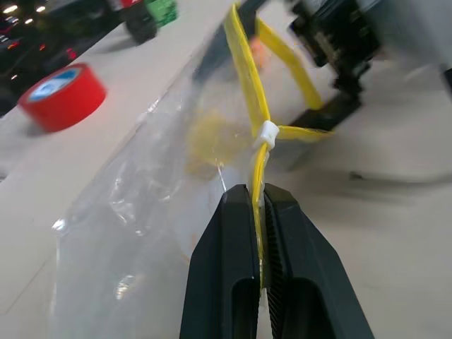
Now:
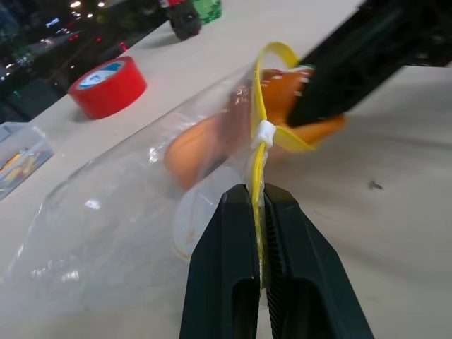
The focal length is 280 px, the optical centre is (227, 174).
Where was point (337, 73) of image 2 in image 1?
moved
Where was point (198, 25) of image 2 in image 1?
[154, 28]
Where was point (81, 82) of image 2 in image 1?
[32, 94]
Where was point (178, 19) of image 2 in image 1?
[133, 21]
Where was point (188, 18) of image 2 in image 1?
[144, 20]
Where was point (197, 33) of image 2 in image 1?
[154, 36]
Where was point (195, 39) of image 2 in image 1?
[153, 42]
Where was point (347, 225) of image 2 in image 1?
[340, 220]
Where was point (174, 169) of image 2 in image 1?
moved
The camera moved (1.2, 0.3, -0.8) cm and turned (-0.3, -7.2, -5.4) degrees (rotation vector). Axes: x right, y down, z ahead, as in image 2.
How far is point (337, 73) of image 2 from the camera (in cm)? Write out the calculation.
In image 1: it moved, so can't triangulate
Depth ≈ 12.1 cm
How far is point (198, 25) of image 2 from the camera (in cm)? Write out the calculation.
In image 1: (154, 28)
Lens distortion: small
Without the rotation = (154, 28) rotated by (0.3, 7.2, 5.4) degrees = (204, 25)
Parallax in x = 204 − 198 = 6 px, too small to triangulate
Depth ≈ 52.1 cm
